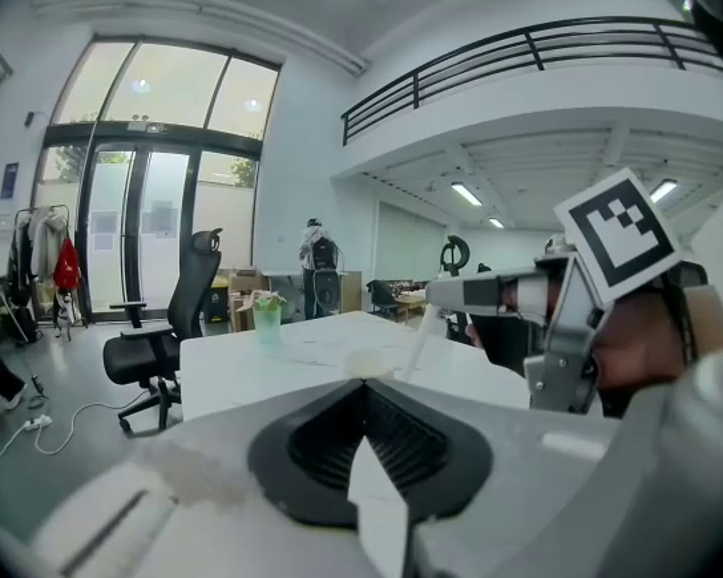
The surface at (309, 359) appears at a camera distance of 0.49 m.
The surface at (205, 188) lies at roughly 2.21 m from the camera.
Between the surface at (189, 152) and the surface at (376, 113), the one closer to the camera is the surface at (189, 152).
The distance between the lens and the surface at (193, 125) is 1.79 m.
The distance from the camera to the surface at (312, 186) is 2.97 m.
The estimated distance from the surface at (309, 359) to the surface at (200, 287) is 0.89 m.
From where the picture was taken, the surface at (200, 287) is about 0.93 m away.
A straight line from the surface at (312, 186) to the surface at (189, 152) would be 1.95 m long.
